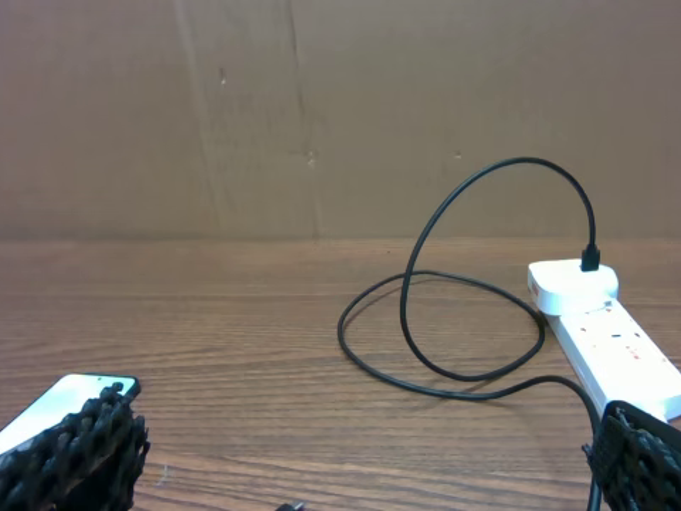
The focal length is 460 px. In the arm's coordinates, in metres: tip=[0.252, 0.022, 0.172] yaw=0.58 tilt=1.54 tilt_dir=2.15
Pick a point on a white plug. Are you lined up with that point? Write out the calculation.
White plug: at (624, 369)
Going straight down, the gripper lands: below the picture
Offset right in the picture ≈ 0.170 m
Offset up in the picture ≈ 0.191 m
Picture right, in the arm's axes = (cos(yaw), sin(yaw)) = (cos(0.58), sin(0.58)) = (0.836, 0.548)
Picture up, in the arm's axes = (-sin(yaw), cos(yaw)) = (-0.548, 0.836)
Move = offset right * picture right + offset up * picture up = 0.170 * (0.836, 0.548) + 0.191 * (-0.548, 0.836) = (0.037, 0.253) m
New position = tip + move = (0.252, 0.022) + (0.037, 0.253) = (0.289, 0.275) m
Length of the move = sqrt(0.037^2 + 0.253^2) = 0.256 m
Lined up (within 0.02 m)? 0.256 >= 0.02, so no
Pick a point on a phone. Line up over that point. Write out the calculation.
Phone: at (63, 399)
Going straight down, the gripper lands: below the picture
Offset right in the picture ≈ -0.266 m
Offset up in the picture ≈ 0.208 m
Picture right, in the arm's axes = (cos(yaw), sin(yaw)) = (cos(0.58), sin(0.58)) = (0.836, 0.548)
Picture up, in the arm's axes = (-sin(yaw), cos(yaw)) = (-0.548, 0.836)
Move = offset right * picture right + offset up * picture up = -0.266 * (0.836, 0.548) + 0.208 * (-0.548, 0.836) = (-0.336, 0.028) m
New position = tip + move = (0.252, 0.022) + (-0.336, 0.028) = (-0.084, 0.050) m
Length of the move = sqrt((-0.336)^2 + 0.028^2) = 0.337 m
Already lined up (within 0.02 m)? 0.337 >= 0.02, so no
